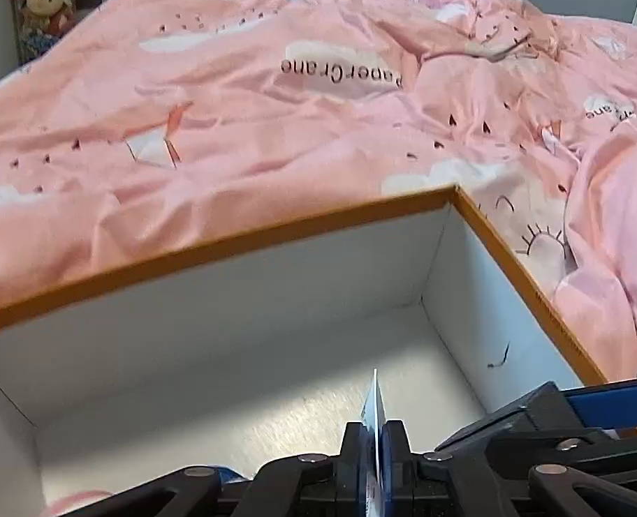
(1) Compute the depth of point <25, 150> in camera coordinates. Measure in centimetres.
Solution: roughly 52.9 centimetres
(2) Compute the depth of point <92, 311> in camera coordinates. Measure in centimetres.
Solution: roughly 25.6 centimetres
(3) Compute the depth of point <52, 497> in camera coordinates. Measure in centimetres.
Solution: roughly 26.8 centimetres
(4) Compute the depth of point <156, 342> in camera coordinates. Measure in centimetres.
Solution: roughly 29.7 centimetres
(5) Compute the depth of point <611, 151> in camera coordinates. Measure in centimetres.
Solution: roughly 52.0 centimetres
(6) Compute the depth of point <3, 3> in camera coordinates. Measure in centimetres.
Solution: roughly 163.8 centimetres
